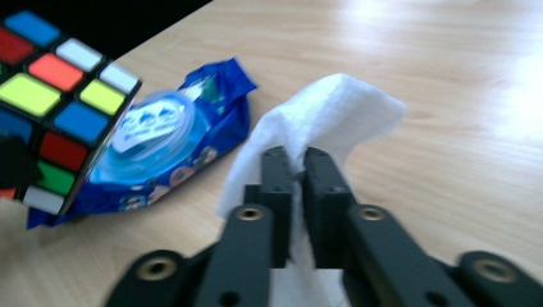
Tell me how far into the scene the spot at <411, 115> sits, measured from the camera. I need it in centimeters. Answer in JSON. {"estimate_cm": 23.1}
Tell me how far into the scene the spot at <319, 125> sits, measured from the camera. I need it in centimeters. Answer in JSON. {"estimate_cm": 11.5}
Tell me how far into the scene the spot at <345, 19> sits, measured from the camera. I need it in centimeters. Answer in JSON. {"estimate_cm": 37.7}
Tell me how far into the scene the spot at <191, 149> sits, measured from the camera. I need it in centimeters. Answer in JSON. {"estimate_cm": 24.0}
Tell me how far into the scene the spot at <108, 246> sits, measured from the camera. I need it in centimeters. Answer in JSON. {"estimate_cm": 20.8}
Tell me how far into the scene the spot at <439, 252> sits, measured from the camera. I need it in centimeters. Answer in JSON. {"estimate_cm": 15.6}
